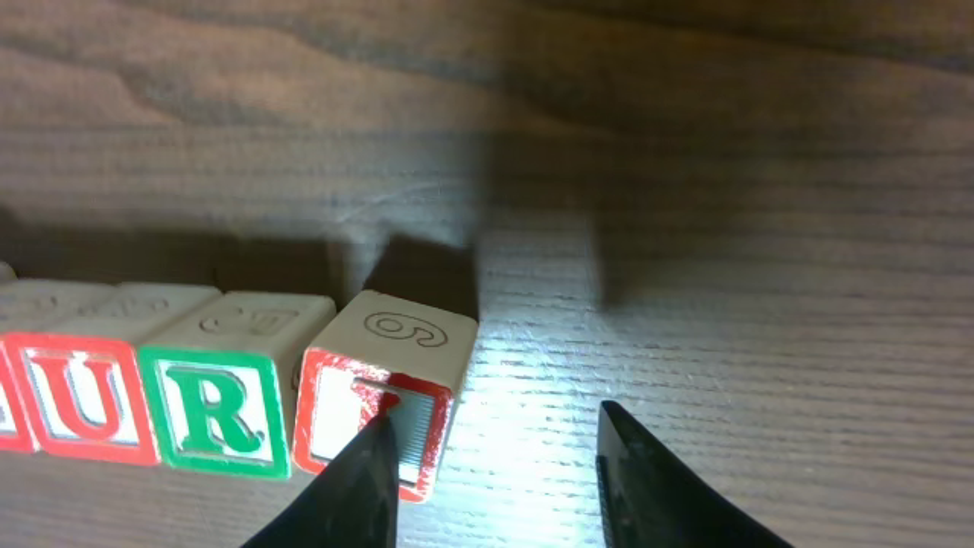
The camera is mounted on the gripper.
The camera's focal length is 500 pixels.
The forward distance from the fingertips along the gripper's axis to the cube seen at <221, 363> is 0.8 cm.
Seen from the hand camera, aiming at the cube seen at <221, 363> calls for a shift up.
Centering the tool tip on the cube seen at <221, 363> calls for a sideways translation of 5.1 cm left.
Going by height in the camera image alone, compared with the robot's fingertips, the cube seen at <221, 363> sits higher.
